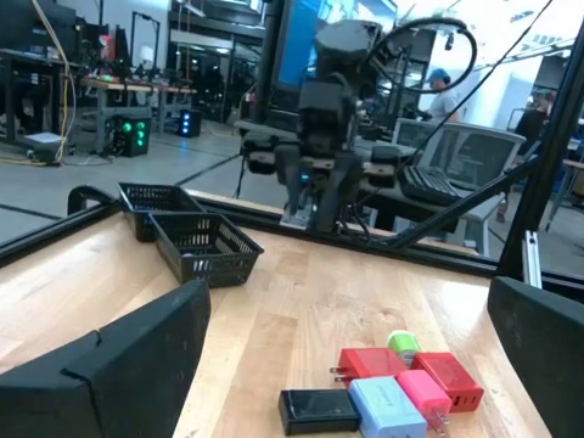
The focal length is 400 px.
Estimate depth: the blocks located at 387,387. Report lengths in meters. Round it. Return JSON.
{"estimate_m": 0.3}

Is it the spot at 246,76 or the spot at 48,111 that's farther from the camera? Return JSON.
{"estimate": "spot at 246,76"}

